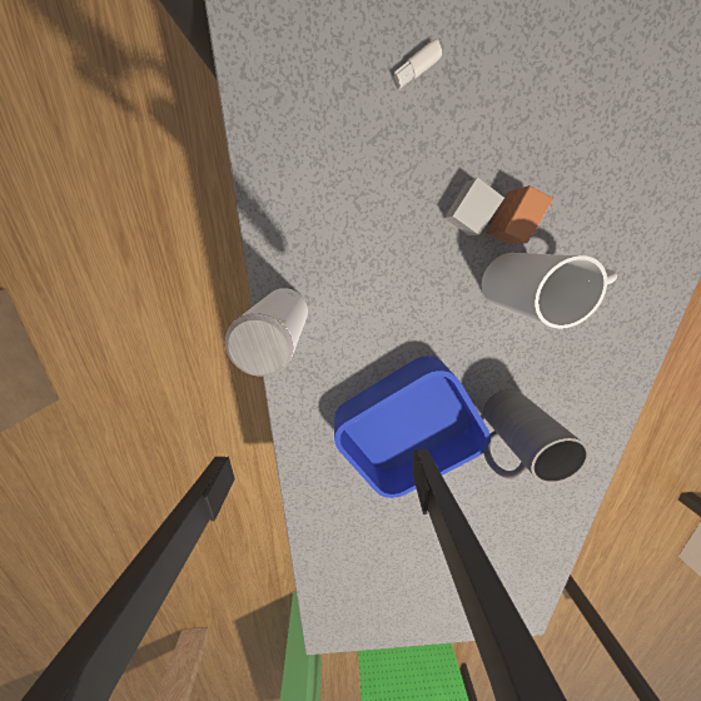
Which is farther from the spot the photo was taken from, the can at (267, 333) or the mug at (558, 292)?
The mug

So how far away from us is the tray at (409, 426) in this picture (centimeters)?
40.8 cm

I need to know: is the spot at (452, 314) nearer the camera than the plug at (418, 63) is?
No

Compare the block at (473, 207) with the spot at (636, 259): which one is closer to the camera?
The block at (473, 207)

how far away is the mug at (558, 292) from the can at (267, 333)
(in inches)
12.1 in

